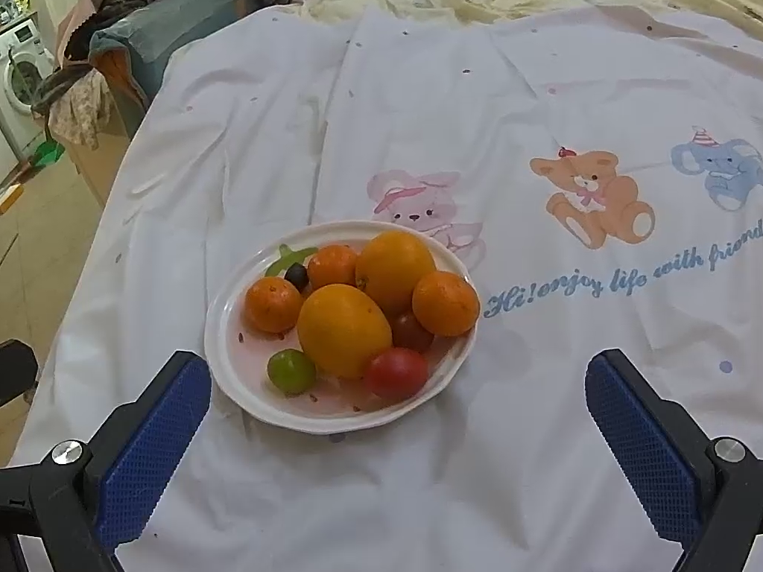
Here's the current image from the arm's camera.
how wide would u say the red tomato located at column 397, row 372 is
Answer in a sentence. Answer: The width of the red tomato located at column 397, row 372 is 36 millimetres.
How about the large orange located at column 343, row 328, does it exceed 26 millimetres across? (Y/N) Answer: Y.
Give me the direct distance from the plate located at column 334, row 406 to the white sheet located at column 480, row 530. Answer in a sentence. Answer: The vector from the plate located at column 334, row 406 to the white sheet located at column 480, row 530 has a length of 124 millimetres.
